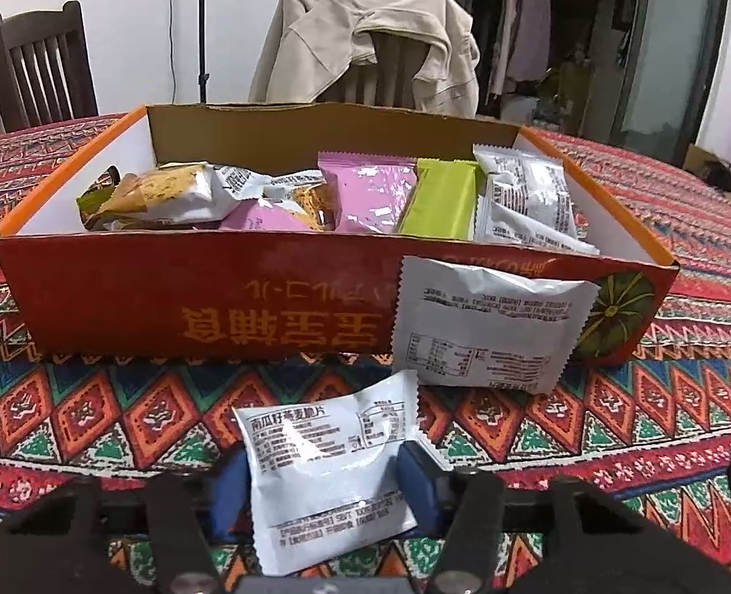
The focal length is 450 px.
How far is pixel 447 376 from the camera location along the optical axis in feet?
0.628

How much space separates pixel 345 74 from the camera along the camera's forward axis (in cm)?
107.4

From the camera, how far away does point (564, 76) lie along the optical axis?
331.1 cm

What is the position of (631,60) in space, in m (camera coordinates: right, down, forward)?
(1.425, -1.277, 1.857)

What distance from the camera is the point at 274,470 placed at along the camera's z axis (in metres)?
0.127

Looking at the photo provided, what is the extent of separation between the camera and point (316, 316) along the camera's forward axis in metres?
0.185

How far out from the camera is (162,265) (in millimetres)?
160

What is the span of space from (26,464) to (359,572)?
0.455 feet

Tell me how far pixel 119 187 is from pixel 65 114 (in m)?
0.908

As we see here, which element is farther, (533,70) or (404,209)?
(533,70)

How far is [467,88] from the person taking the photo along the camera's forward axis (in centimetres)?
108.8

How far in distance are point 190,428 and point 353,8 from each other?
1.111 meters

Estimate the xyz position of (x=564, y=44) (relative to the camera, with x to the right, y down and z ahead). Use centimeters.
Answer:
(167.3, -212.0, 308.5)

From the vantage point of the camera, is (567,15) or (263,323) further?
(567,15)

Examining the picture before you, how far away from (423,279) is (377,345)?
0.043m

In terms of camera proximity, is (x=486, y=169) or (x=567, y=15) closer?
(x=486, y=169)

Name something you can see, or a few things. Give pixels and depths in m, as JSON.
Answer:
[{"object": "tabletop", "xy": [28, 417], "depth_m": 0.154}, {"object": "white snack packet", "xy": [331, 480], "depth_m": 0.131}]

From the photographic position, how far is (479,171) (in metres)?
0.272
